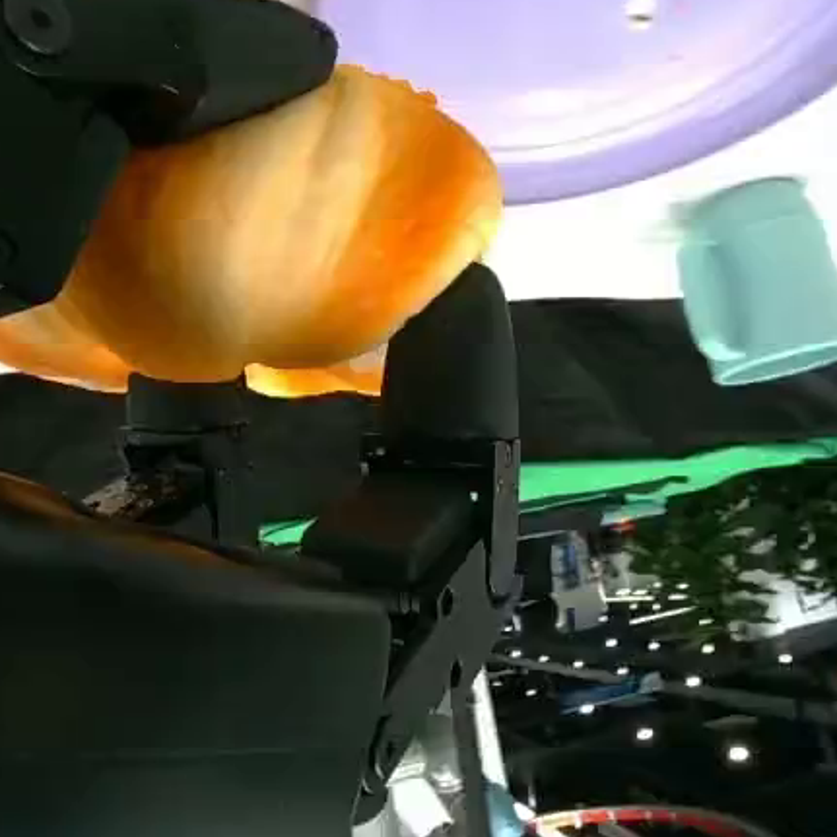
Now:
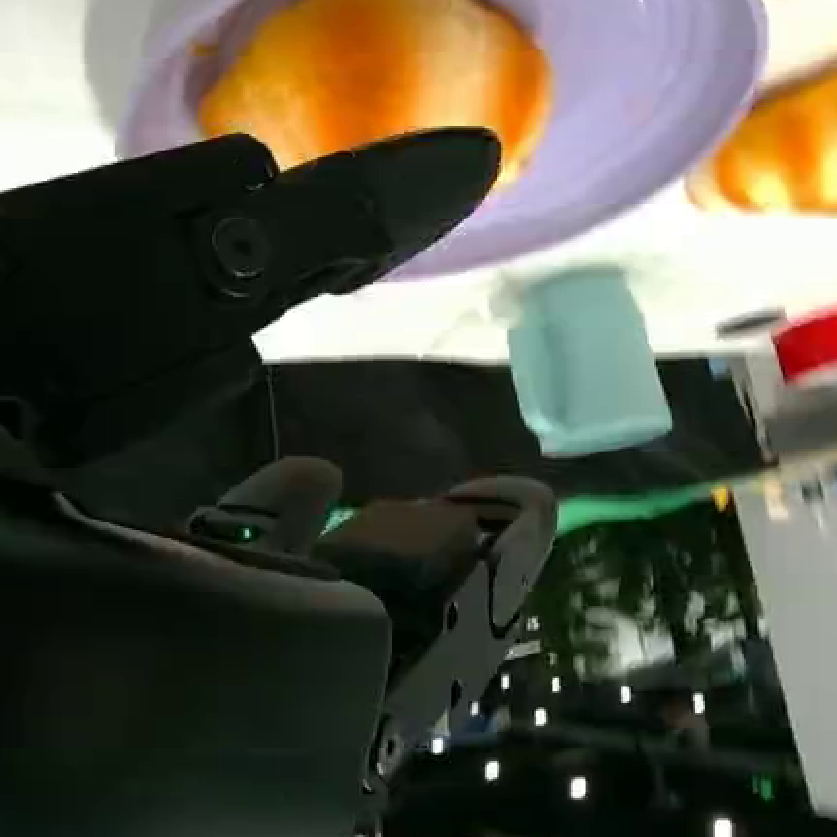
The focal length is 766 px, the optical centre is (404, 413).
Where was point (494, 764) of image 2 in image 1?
[646, 729]
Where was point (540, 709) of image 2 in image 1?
[693, 672]
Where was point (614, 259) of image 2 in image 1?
[797, 166]
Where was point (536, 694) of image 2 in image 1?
[688, 655]
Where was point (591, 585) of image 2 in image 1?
[744, 541]
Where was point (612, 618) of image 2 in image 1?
[768, 576]
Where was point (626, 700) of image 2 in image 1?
[786, 662]
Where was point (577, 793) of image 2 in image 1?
[736, 760]
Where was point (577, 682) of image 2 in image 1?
[732, 643]
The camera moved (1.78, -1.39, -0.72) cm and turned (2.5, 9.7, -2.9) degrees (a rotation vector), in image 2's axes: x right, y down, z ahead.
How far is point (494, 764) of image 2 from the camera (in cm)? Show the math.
Match in image 1: (646, 729)
Lens distortion: small
With the camera's turn undone = (646, 729) rotated by (-2.5, -9.7, 2.9) degrees = (496, 765)
Shift in x = 496 − 494 = 2 px, too small to triangulate
Estimated depth ≈ 460.4 cm
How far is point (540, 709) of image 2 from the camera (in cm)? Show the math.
Match in image 1: (693, 672)
Lens distortion: small
With the camera's turn undone = (693, 672) rotated by (-2.5, -9.7, 2.9) degrees = (542, 708)
Shift in x = 542 − 540 = 2 px, too small to triangulate
Estimated depth ≈ 455.1 cm
